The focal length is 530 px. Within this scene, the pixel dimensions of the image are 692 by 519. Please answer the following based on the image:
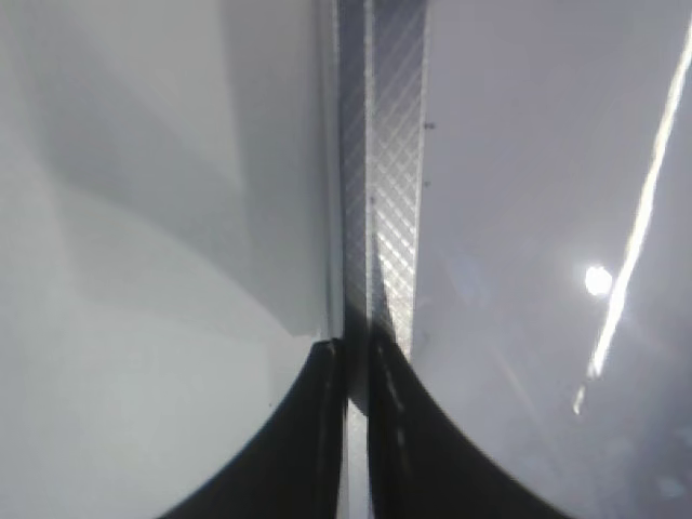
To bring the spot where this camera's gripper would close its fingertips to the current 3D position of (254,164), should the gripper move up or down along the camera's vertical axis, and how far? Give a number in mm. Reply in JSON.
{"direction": "up", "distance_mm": 54}

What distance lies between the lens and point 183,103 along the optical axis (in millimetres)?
121

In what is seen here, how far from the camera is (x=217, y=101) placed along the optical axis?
122 mm

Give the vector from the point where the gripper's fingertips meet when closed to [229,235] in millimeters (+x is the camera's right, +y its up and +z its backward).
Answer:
(-33, 37, -20)

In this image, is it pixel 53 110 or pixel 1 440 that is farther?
pixel 1 440

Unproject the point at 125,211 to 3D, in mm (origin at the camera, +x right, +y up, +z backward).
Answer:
(-54, 8, -132)

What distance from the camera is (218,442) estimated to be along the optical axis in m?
0.18

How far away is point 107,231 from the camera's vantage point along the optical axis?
0.438 ft

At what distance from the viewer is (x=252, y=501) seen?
6.4cm

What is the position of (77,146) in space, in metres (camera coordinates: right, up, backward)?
(-0.061, 0.022, -0.121)

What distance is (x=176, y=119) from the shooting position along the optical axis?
4.84 inches

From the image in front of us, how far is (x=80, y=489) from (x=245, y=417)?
6.0 centimetres

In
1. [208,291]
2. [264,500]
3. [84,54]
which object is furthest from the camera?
[208,291]

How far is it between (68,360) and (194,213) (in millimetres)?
59

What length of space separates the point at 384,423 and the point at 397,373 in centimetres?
1.5

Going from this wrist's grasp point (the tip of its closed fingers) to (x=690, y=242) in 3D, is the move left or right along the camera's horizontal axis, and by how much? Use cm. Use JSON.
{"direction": "right", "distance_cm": 10.6}

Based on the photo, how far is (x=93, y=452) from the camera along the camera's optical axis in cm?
17.2

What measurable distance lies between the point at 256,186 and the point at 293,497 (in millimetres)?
83

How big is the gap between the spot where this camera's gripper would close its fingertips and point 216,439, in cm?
8.2

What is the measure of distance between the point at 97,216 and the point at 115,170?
13 mm

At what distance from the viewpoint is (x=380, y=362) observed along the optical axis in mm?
104

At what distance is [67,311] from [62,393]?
1.18 inches

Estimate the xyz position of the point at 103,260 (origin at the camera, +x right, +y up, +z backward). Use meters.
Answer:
(-0.062, -0.005, -0.137)

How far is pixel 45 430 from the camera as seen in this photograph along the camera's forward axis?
163 mm

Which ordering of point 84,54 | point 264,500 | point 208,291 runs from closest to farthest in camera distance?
point 264,500 < point 84,54 < point 208,291

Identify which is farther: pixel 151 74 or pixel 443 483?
pixel 151 74
